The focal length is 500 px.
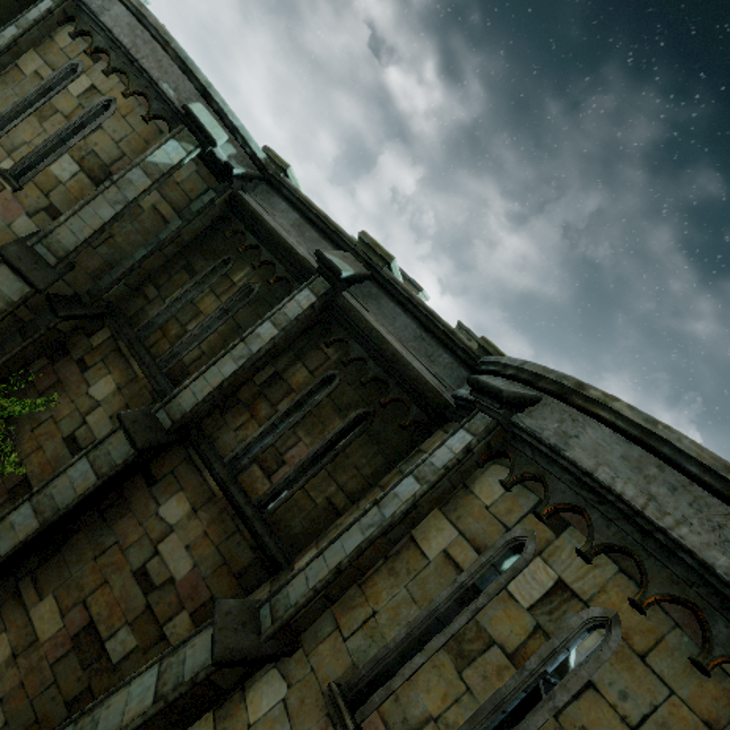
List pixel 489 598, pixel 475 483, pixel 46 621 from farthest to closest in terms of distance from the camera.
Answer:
1. pixel 46 621
2. pixel 475 483
3. pixel 489 598

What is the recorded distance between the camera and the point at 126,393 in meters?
9.83

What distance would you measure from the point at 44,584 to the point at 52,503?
135cm

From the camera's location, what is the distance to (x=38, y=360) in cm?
1053

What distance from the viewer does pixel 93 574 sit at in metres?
8.37

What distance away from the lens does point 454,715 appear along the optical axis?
4.50 m

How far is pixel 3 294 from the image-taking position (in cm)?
963

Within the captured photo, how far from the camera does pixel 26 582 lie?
8.50m

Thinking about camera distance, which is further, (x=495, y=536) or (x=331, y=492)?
(x=331, y=492)

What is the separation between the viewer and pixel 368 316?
9064 mm

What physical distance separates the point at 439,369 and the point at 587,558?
426 cm

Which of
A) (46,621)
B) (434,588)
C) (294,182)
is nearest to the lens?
(434,588)

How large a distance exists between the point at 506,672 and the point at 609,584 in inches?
48.5

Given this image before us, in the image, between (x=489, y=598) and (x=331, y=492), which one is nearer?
(x=489, y=598)

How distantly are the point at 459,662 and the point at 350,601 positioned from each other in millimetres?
1566

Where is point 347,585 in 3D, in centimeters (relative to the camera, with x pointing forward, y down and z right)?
(600, 265, -20)

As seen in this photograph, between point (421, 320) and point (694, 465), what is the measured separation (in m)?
5.00

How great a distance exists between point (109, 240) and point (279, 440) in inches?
223

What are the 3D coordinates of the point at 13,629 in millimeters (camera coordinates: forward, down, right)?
(8185, 4318, -5714)

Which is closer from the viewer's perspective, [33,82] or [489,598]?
[489,598]

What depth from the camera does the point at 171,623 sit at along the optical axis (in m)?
7.83

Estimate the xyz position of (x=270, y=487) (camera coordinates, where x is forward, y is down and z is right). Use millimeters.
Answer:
(8478, 2080, -1586)

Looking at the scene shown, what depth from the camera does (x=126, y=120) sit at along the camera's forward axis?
10.2m
